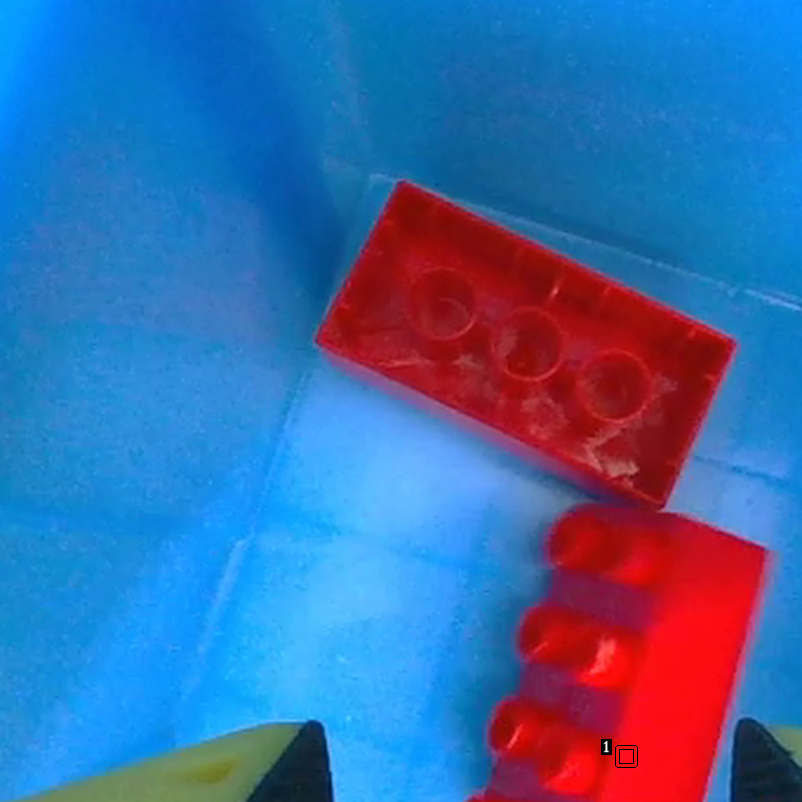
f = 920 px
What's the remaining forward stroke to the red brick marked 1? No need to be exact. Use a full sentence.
In the pointing direction, the distance still to close between the jaws and the red brick marked 1 is 3 centimeters.
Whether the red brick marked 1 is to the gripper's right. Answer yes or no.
yes
